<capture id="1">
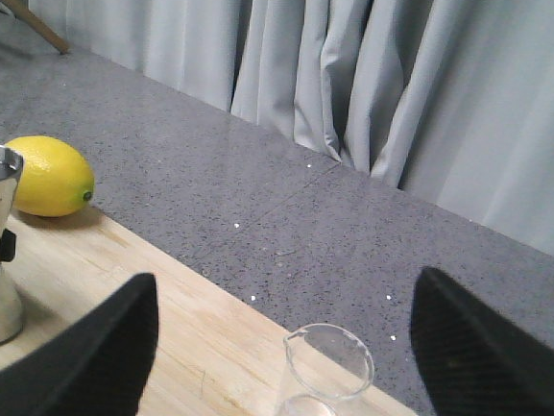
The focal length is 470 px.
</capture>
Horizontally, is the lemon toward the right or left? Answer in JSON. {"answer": "left"}
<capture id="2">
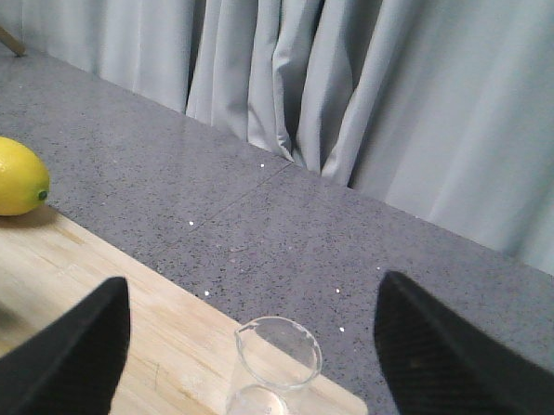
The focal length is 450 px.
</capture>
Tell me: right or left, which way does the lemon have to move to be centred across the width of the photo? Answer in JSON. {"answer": "right"}
